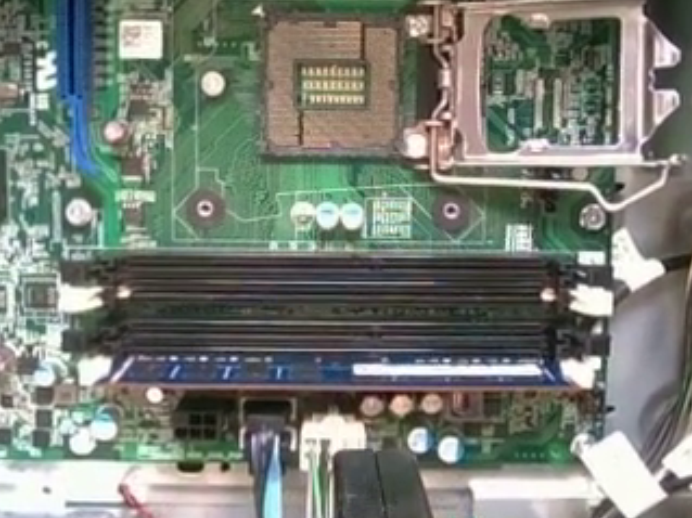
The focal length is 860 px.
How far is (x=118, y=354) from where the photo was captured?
25.7cm

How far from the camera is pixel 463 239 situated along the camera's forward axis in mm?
266

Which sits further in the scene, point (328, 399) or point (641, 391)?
point (641, 391)

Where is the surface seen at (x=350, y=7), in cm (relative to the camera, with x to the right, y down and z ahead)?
(0.1, -7.6, 25.4)

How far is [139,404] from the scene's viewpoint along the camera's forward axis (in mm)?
271

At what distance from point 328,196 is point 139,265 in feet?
0.201

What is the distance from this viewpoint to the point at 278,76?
256mm

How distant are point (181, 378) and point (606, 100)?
15.1 cm

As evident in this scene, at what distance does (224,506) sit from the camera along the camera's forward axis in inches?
11.32

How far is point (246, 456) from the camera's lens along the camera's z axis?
26.0 centimetres

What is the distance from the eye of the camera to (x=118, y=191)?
0.261 metres

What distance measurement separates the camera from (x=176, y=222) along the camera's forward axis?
0.262 m

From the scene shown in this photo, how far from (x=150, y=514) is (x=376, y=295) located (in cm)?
10.8

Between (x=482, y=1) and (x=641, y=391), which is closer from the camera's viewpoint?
(x=482, y=1)

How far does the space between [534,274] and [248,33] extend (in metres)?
0.113

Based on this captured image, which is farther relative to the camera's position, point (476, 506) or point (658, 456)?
point (476, 506)

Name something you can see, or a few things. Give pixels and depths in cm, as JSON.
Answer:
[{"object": "ram", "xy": [332, 369], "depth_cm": 25.1}, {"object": "motherboard", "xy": [161, 118], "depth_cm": 25.8}]

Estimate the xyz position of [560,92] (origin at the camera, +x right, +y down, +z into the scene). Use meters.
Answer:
(0.065, -0.051, 0.260)
